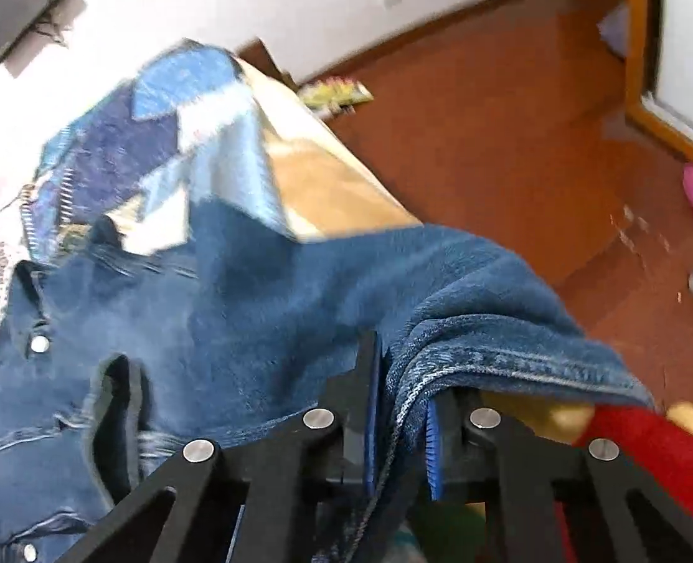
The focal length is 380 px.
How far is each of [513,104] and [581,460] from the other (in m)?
1.165

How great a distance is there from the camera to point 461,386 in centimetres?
9.2

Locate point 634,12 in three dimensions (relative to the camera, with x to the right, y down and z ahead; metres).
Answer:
(0.617, -0.586, 0.504)

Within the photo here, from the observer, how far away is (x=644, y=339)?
540 mm

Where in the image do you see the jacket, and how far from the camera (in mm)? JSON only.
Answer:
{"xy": [256, 299], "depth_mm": 189}

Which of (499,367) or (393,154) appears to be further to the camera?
(393,154)

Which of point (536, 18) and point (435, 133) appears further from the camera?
point (536, 18)

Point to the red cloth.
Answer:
[674, 468]

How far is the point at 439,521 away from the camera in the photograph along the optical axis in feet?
0.414

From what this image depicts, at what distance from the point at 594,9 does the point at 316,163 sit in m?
1.735

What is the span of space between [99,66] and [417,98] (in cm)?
119.3

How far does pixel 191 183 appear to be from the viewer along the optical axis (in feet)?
1.150

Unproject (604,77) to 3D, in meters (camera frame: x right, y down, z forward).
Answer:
(0.810, -0.643, 0.888)

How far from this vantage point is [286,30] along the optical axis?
1.236 meters

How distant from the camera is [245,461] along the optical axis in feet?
0.241

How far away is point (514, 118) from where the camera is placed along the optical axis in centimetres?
94.6

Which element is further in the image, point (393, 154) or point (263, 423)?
point (393, 154)

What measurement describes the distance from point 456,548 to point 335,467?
90 millimetres

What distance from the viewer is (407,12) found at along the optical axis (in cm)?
132.0
